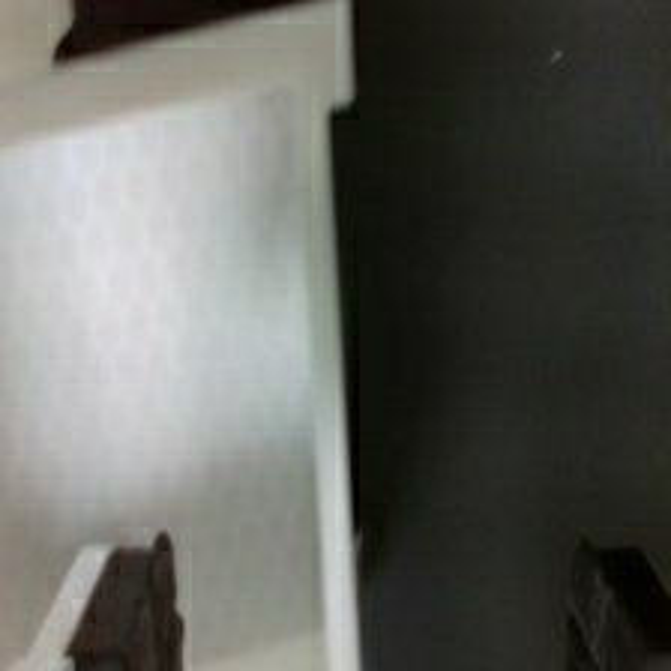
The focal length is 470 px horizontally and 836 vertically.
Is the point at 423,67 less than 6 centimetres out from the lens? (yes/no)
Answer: No
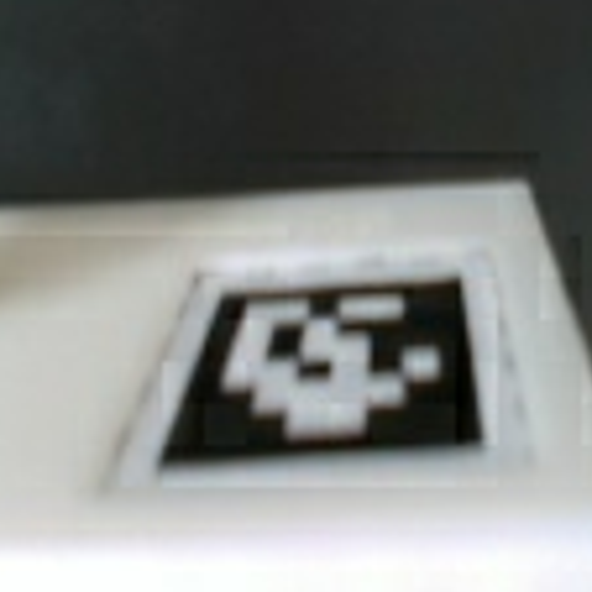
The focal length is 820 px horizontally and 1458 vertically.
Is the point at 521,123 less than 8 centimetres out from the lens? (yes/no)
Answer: No
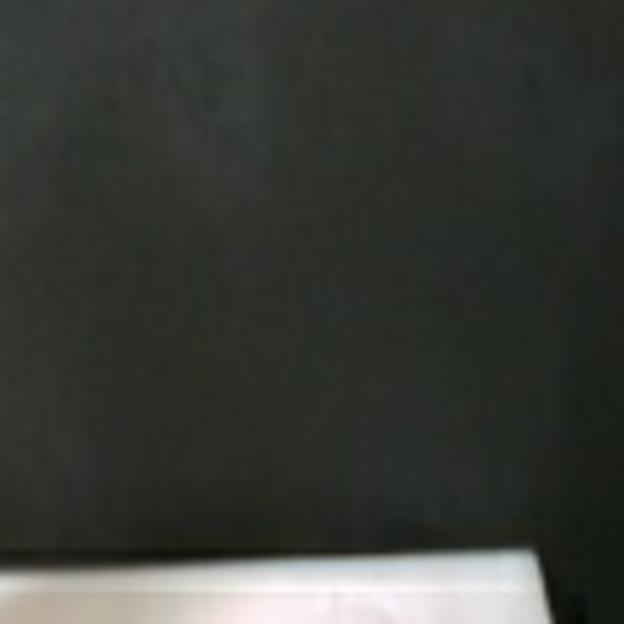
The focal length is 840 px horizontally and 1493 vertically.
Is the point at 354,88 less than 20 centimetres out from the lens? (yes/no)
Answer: Yes
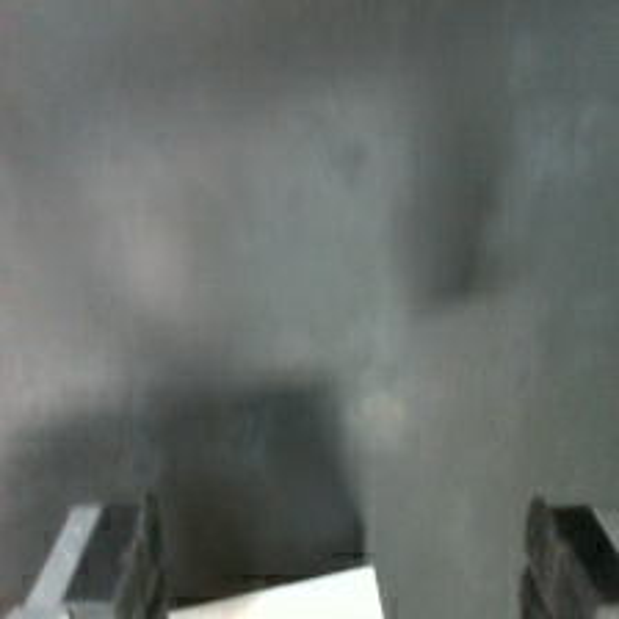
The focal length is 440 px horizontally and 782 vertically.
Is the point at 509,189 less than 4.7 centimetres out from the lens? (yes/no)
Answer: No
